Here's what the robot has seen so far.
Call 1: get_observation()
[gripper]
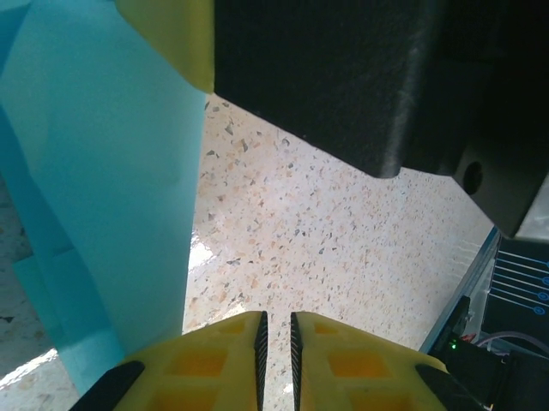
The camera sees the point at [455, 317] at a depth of 46 centimeters.
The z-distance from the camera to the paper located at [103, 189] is 8 centimeters.
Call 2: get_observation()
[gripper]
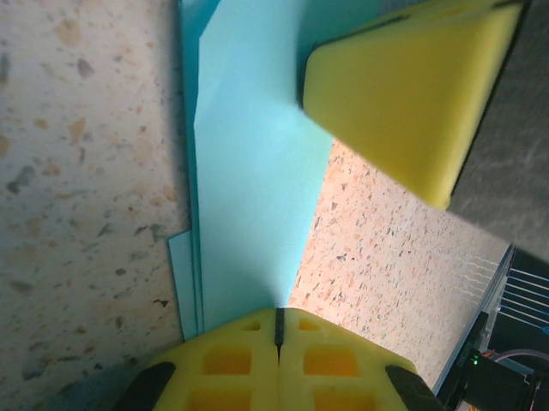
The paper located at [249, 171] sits 7 centimeters from the camera.
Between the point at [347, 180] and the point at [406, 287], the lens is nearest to the point at [347, 180].
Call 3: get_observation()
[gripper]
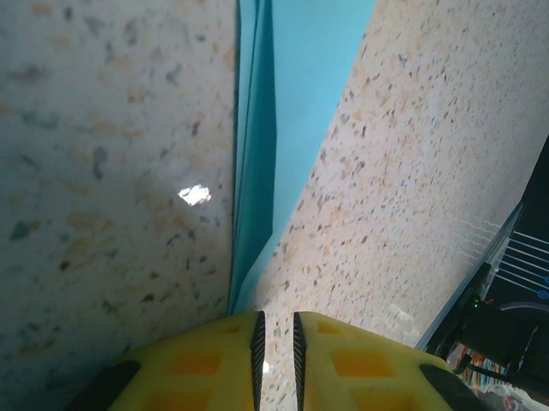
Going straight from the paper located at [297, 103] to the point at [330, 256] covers 6 centimeters.
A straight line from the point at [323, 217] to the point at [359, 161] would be 2 centimeters long.
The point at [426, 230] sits 20 centimeters from the camera.
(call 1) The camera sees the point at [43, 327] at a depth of 8 centimeters.
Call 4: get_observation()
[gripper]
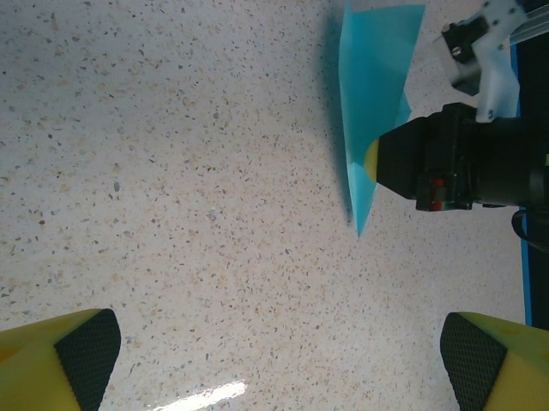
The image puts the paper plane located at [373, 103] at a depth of 31 centimeters.
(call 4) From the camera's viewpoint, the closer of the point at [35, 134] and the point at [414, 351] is the point at [35, 134].
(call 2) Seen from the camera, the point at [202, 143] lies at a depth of 6 centimeters.
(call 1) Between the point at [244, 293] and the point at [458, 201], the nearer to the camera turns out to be the point at [244, 293].
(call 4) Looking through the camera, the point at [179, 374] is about 21 centimeters away.
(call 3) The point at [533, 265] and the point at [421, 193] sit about 66 centimeters from each other.
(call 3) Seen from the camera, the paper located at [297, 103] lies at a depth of 8 centimeters.
